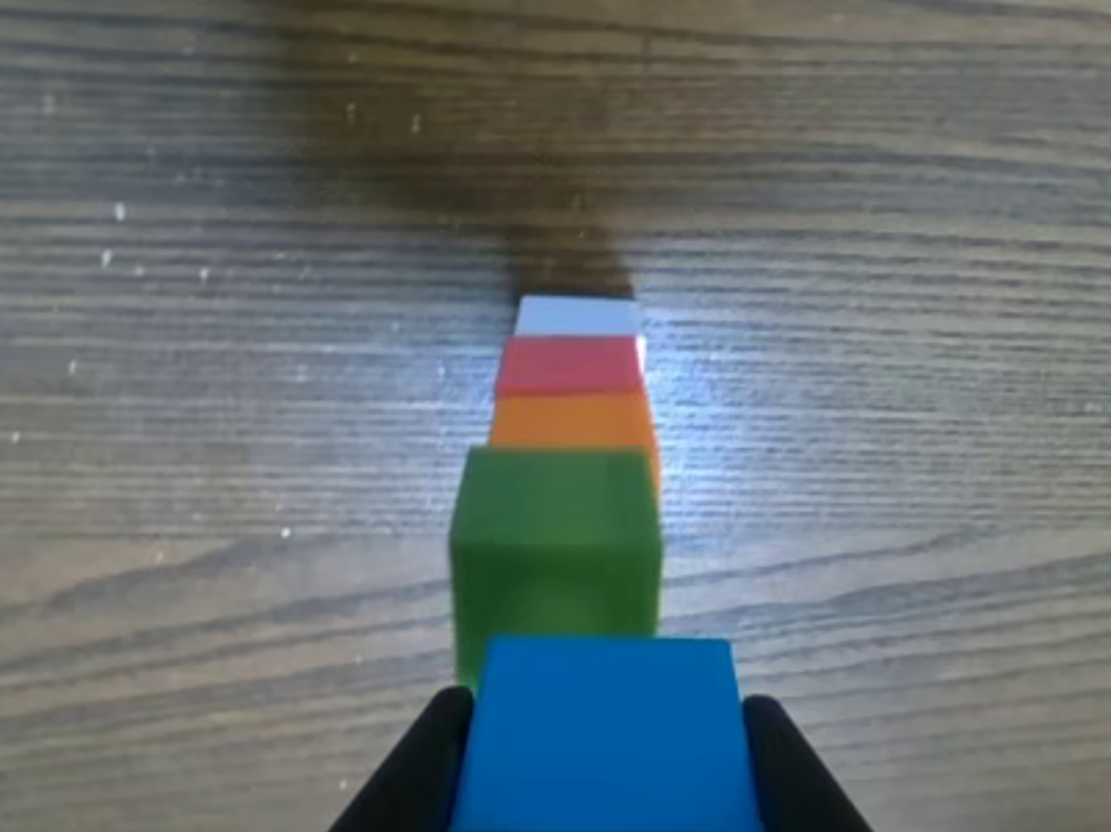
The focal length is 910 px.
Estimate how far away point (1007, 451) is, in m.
0.22
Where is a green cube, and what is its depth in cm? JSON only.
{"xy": [559, 512], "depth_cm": 12.0}
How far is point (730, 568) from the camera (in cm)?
23.1
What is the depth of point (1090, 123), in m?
0.19
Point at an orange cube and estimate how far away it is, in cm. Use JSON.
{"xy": [540, 418], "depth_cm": 14.4}
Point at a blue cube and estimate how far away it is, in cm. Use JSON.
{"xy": [609, 830], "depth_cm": 7.2}
